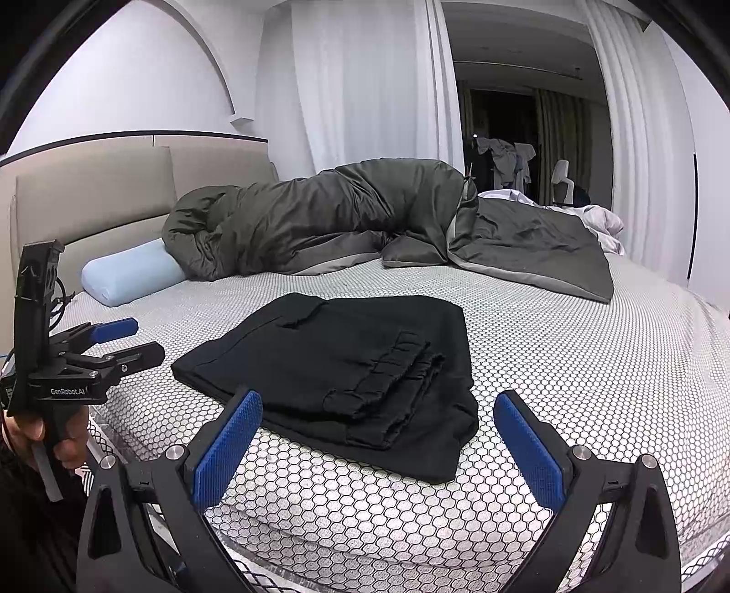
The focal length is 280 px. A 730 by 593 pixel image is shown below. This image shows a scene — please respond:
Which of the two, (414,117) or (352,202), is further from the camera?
(414,117)

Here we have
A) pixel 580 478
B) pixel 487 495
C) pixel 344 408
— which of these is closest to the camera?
pixel 580 478

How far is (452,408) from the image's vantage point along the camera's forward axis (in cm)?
21.9

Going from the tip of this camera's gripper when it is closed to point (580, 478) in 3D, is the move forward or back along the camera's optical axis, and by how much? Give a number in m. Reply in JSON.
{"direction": "back", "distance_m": 0.084}

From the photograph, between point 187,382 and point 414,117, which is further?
point 414,117

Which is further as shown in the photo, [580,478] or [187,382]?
[187,382]

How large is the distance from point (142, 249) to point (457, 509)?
1.07 metres

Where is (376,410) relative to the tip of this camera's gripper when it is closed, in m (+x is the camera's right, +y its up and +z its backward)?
(0.002, -0.043, -0.087)

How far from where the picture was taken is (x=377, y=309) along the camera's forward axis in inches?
14.29

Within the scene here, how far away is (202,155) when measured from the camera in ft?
3.79

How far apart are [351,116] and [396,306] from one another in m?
1.75

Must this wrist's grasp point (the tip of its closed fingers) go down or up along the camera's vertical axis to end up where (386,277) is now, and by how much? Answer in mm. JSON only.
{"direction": "up", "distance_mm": 111}

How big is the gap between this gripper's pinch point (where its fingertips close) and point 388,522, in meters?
0.09

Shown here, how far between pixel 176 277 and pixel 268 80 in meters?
1.77

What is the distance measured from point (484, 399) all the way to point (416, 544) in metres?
0.15

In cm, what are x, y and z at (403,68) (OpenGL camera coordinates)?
(19.6, 157.4, -132.2)

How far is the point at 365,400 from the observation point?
21.5 centimetres

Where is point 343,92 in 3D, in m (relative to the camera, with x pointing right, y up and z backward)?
(-0.198, 1.478, -1.488)

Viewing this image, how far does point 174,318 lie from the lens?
461mm

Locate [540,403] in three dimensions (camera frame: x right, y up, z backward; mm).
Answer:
(152, -84, -214)

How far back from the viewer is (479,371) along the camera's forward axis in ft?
0.89

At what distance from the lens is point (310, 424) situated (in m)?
0.21

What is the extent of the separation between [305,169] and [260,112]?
61.9cm

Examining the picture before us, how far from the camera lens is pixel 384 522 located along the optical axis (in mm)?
134

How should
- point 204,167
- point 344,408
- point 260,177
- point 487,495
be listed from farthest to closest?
point 260,177 → point 204,167 → point 344,408 → point 487,495

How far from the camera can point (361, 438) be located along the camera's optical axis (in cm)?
19.2

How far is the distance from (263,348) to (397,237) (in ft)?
1.96
